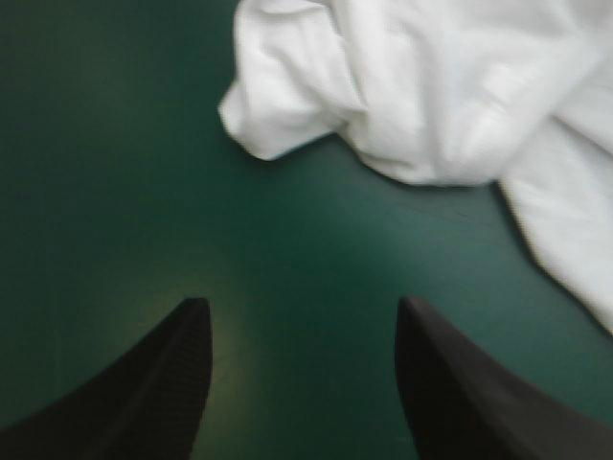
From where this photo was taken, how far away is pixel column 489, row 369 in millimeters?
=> 84mm.
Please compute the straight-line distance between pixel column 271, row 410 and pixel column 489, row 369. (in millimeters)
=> 234mm.
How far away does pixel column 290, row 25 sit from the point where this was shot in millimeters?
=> 306mm.
